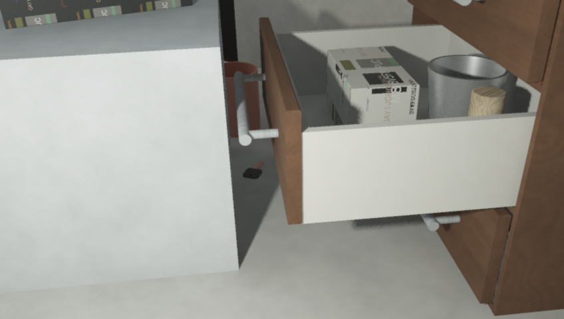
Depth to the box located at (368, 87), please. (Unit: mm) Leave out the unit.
508

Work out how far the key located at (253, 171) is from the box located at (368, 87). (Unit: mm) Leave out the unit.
291

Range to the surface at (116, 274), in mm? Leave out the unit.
558

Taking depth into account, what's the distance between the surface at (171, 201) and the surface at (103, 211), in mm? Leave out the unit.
67

